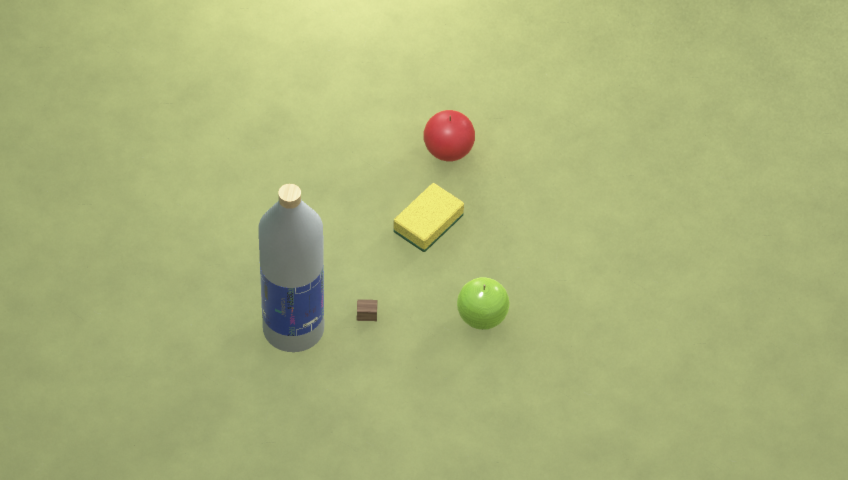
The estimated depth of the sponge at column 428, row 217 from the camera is 3.85 m.
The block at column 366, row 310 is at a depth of 3.76 m.
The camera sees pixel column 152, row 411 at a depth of 3.67 m.
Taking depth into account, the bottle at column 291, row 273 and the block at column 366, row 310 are 0.20 m apart.
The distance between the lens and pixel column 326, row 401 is 3.69 m.
